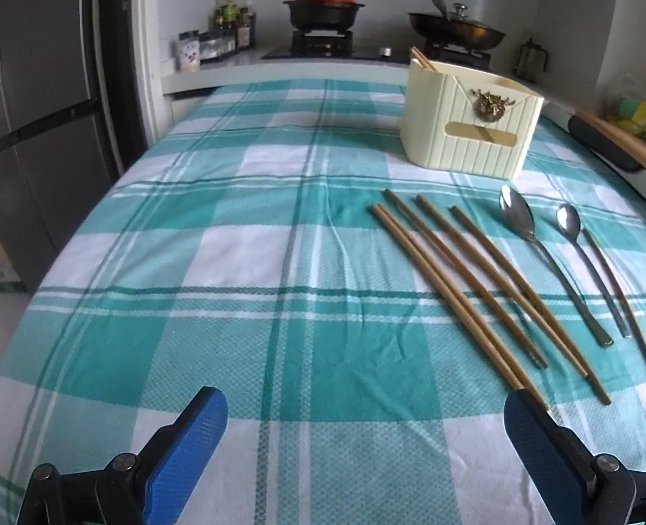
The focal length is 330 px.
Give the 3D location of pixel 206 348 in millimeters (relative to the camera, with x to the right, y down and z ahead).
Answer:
(-76, 53, 200)

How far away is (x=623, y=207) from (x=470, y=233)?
1.191 feet

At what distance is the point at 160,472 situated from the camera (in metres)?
0.064

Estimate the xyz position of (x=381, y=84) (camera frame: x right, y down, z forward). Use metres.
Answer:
(0.128, -0.430, 0.718)

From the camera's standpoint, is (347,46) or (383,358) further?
(347,46)

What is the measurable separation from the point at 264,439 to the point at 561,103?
1100 millimetres

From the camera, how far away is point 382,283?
0.245m

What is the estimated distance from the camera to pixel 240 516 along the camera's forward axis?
0.405ft

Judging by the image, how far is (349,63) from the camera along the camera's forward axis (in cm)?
70.5

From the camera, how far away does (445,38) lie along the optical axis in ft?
2.653

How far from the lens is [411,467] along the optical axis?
143 millimetres

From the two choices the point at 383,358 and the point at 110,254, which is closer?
the point at 383,358

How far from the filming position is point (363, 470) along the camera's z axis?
14.3 centimetres

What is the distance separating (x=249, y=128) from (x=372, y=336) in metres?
0.417

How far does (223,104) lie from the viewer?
0.626 m

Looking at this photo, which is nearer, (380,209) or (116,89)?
(380,209)

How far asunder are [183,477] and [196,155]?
16.79 inches
